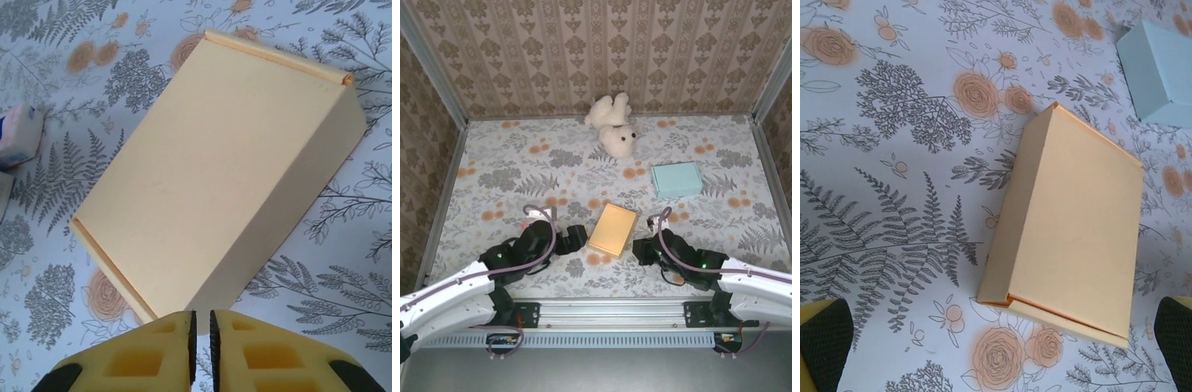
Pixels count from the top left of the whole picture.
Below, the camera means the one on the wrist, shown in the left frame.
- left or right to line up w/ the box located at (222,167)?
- I'd say right.
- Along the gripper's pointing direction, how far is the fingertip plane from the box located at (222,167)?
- Still 8.7 centimeters.
